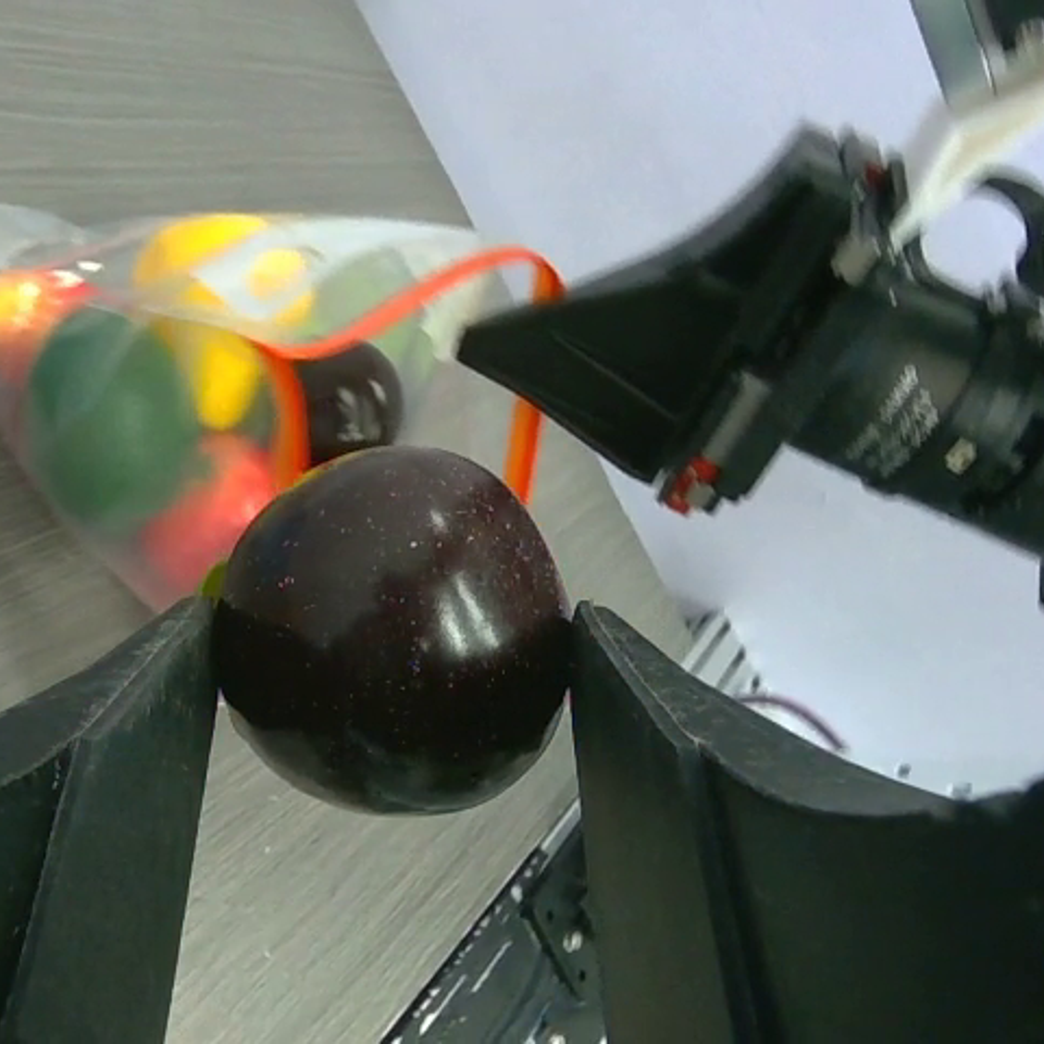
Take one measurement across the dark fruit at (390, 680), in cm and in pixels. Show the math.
Real size ≈ 6.0 cm
Endpoints: (390, 446), (390, 814)
Apparent size = 814 − 446 = 368 px
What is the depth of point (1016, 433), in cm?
21.8
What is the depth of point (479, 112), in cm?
76.0
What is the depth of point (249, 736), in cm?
14.0
